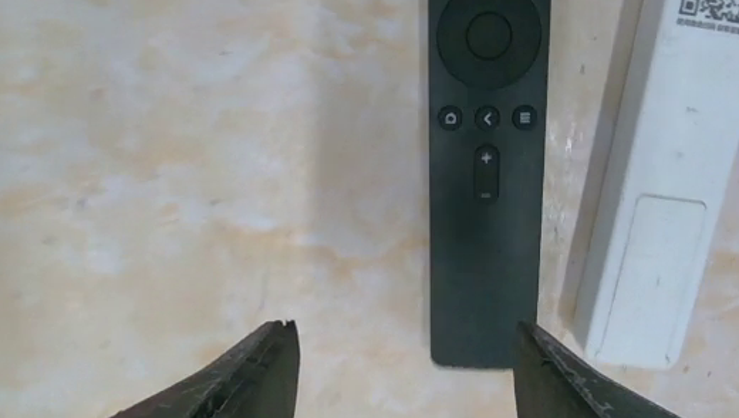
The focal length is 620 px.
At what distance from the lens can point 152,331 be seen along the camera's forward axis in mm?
236

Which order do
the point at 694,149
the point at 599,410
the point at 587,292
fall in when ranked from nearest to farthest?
1. the point at 599,410
2. the point at 694,149
3. the point at 587,292

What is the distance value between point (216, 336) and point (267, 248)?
0.04 metres

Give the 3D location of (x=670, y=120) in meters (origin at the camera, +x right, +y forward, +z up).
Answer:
(0.095, 0.189, 0.028)

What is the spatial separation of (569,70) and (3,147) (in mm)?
196

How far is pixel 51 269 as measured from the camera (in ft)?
0.76

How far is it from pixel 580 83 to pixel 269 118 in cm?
10.7

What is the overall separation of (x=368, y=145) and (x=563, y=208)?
73 mm

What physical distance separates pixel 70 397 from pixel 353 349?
112 mm

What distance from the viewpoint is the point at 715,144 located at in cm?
18.9

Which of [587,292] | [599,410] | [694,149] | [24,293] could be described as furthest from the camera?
[24,293]

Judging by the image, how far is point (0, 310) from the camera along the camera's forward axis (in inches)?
9.30

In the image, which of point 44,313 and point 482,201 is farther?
point 44,313

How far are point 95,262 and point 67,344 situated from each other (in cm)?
3.6

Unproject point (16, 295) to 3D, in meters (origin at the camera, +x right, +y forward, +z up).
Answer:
(-0.130, 0.235, -0.032)

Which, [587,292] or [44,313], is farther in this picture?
[44,313]

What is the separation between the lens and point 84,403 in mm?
244

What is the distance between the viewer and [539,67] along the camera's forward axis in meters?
0.20

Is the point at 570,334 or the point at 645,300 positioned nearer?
the point at 645,300

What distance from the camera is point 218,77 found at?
21.3cm

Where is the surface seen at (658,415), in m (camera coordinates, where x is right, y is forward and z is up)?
(0.042, 0.084, -0.030)

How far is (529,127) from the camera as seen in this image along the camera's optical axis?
19.9cm

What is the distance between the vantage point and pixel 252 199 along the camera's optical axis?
22.2 cm
